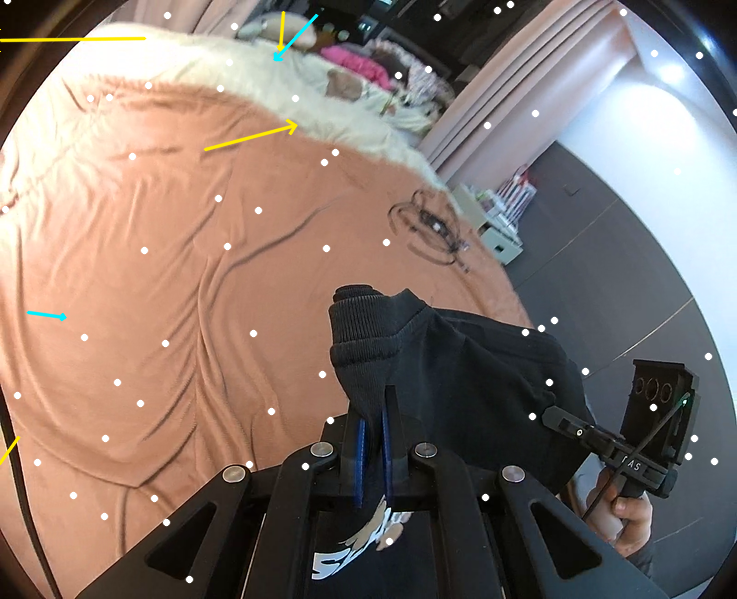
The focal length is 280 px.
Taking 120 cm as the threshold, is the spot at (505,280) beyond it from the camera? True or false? false
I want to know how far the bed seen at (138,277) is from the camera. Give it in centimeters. 24 cm or so.
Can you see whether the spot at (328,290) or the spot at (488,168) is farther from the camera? The spot at (488,168), it's more distant.
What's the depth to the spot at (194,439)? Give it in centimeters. Close to 20 cm.
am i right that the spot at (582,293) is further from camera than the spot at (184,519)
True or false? true
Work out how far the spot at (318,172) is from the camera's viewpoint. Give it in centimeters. Roughly 55 cm from the viewpoint.
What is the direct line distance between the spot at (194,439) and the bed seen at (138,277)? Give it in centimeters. That's roughly 19 cm.
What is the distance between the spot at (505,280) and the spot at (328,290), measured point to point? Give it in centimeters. Close to 66 cm.
